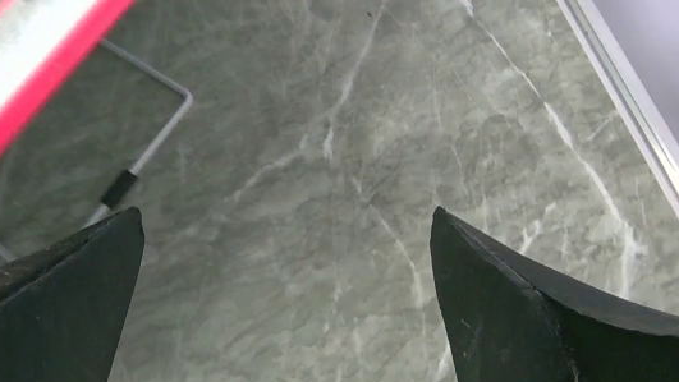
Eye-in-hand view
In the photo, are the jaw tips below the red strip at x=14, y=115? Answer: Yes
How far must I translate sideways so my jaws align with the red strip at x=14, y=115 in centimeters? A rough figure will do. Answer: Left 6cm
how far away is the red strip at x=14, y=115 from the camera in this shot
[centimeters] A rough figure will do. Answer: About 11cm
